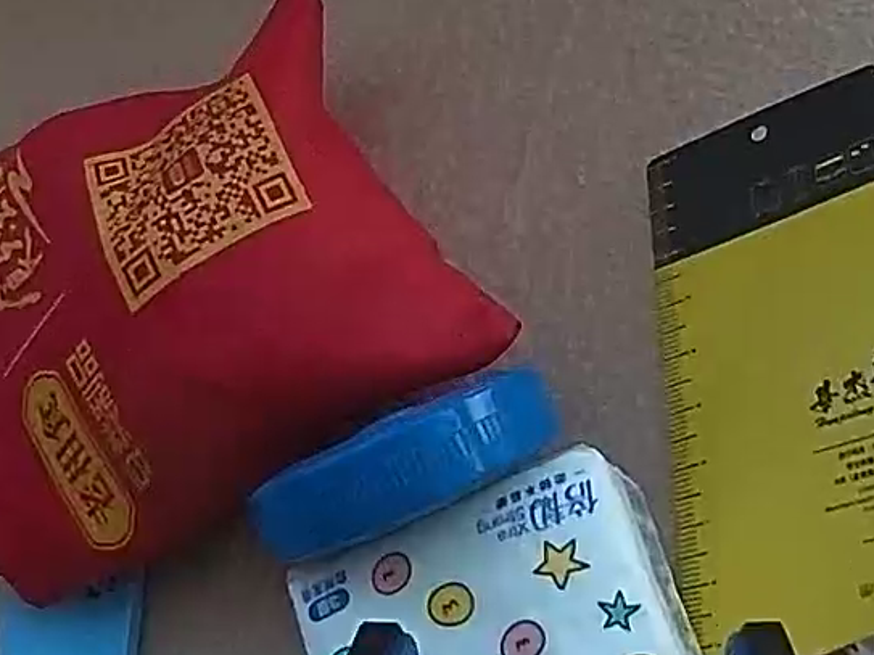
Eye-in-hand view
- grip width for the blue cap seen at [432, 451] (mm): 15
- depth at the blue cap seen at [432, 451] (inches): 5
